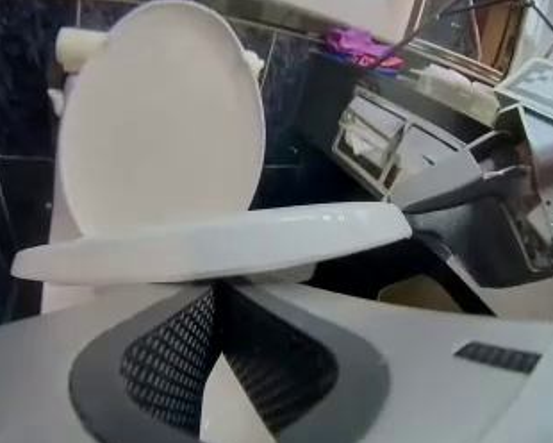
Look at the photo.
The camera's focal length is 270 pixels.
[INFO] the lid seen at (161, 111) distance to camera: 0.375 m
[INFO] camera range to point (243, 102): 0.431 m
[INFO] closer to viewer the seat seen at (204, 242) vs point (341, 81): the seat seen at (204, 242)
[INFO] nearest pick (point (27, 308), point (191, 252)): point (191, 252)
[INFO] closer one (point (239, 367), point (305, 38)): point (239, 367)
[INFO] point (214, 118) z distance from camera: 0.426 m
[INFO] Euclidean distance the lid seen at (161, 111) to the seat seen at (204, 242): 0.366 m
